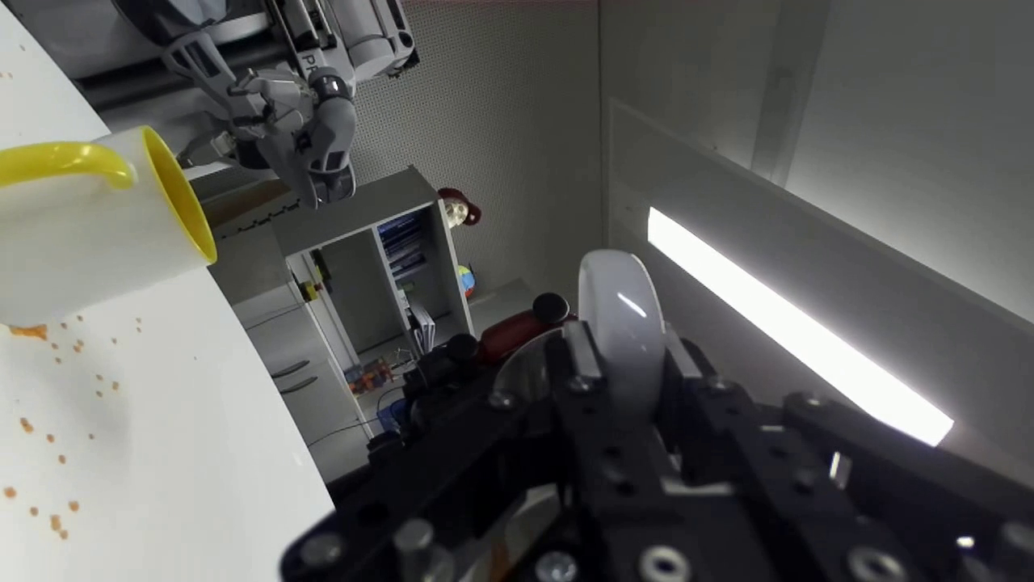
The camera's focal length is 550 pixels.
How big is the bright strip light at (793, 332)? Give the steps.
True size ≈ 140.9 cm
Opposite edges: (648, 229), (942, 438)
Apparent size = √((942 − 648)² + (438 − 229)²) = 361 px
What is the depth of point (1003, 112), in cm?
145.4
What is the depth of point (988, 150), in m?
1.521
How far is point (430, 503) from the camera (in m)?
0.090
